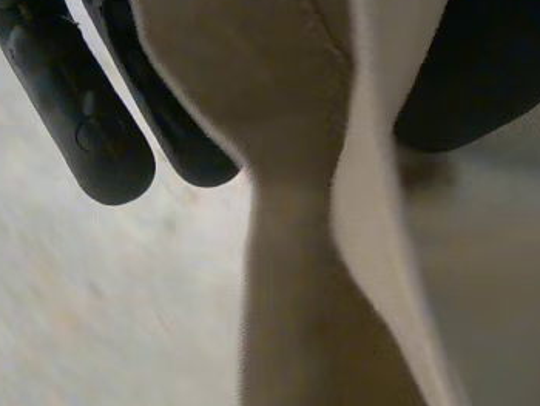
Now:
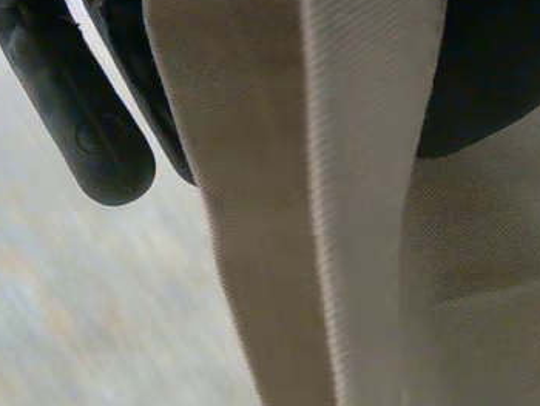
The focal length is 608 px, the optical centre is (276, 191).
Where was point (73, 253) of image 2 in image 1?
out of view
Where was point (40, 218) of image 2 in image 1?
out of view
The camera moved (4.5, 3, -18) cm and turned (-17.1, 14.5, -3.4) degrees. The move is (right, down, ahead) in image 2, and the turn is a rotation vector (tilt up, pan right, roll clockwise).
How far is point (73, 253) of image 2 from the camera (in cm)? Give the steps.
In image 1: out of view, so can't triangulate
Estimated depth ≈ 71.5 cm
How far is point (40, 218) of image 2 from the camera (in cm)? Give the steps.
In image 1: out of view, so can't triangulate
Estimated depth ≈ 71.9 cm
